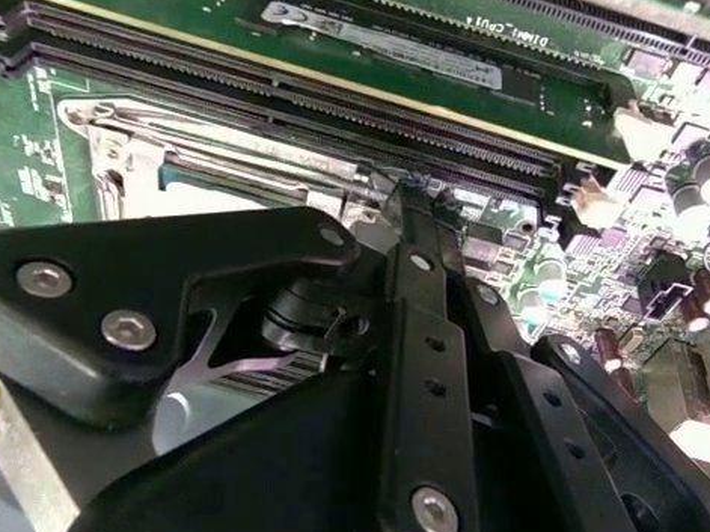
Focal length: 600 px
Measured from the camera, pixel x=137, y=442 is 7.2 centimeters away.
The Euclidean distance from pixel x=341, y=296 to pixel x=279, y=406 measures 3.3 centimeters.
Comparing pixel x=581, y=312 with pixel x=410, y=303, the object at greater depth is pixel x=581, y=312.
